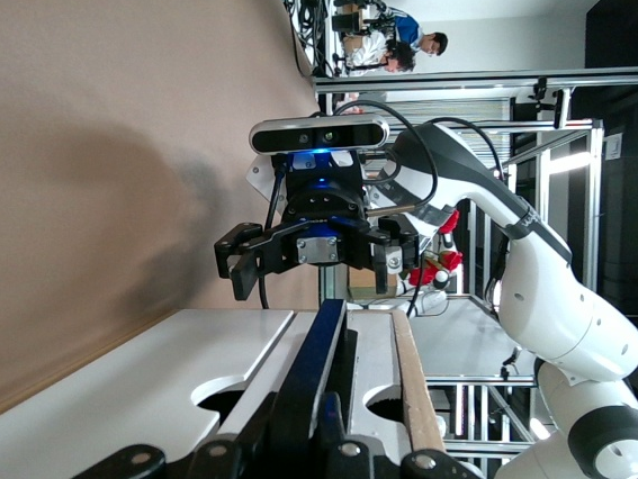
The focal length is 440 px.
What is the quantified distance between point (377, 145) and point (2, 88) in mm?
241

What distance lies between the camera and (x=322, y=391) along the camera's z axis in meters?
0.144

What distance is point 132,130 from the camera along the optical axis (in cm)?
34.3

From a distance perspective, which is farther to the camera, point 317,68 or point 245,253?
point 317,68

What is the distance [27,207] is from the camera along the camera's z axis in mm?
237

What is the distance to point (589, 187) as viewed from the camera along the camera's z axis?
77.23 inches

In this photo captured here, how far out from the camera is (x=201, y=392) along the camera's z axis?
0.225 metres

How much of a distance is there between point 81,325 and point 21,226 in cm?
7.7

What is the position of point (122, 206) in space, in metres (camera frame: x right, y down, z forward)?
(-0.146, -0.025, 0.326)

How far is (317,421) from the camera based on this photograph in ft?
0.441

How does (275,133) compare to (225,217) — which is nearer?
(275,133)

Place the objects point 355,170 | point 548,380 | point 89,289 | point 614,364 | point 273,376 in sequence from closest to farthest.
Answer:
point 273,376 < point 89,289 < point 355,170 < point 614,364 < point 548,380

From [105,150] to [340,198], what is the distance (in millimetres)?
177

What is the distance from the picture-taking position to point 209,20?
51.1 cm

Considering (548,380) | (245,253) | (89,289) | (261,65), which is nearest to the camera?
(89,289)

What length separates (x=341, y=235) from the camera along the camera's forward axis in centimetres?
35.7

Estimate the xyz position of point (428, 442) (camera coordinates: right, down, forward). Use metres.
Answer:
(0.041, 0.076, 0.159)

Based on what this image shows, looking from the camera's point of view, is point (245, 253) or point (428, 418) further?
point (245, 253)

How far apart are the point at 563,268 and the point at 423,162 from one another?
223 mm

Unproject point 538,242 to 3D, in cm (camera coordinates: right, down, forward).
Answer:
(26.1, 0.3, 51.1)

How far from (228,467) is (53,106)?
244 millimetres

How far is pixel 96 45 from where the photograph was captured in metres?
0.300

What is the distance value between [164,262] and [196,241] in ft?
0.238
